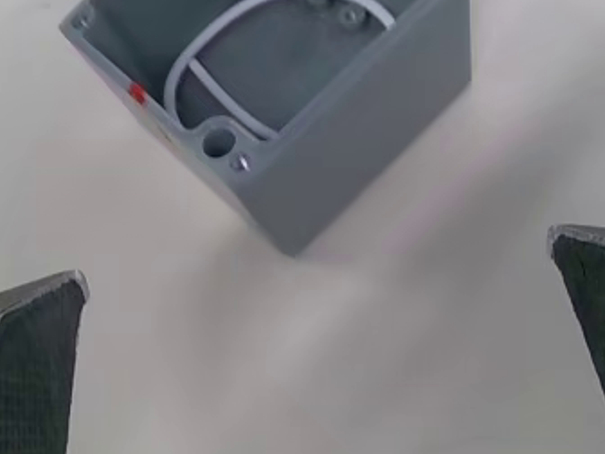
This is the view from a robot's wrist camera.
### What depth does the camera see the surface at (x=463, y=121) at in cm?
That's 17.9cm.

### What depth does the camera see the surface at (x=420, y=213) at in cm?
That's 17.1cm.

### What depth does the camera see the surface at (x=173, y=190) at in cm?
That's 19.9cm.

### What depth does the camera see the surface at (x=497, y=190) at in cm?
That's 16.8cm.

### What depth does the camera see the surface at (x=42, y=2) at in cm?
That's 24.8cm.

